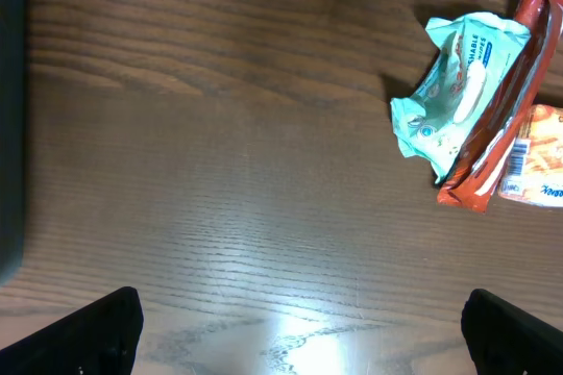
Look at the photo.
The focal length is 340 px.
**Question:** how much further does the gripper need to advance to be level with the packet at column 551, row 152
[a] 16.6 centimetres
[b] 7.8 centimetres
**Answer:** a

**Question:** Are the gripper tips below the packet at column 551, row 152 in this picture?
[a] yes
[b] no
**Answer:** a

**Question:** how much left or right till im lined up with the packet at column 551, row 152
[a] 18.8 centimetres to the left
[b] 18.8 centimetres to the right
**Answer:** b

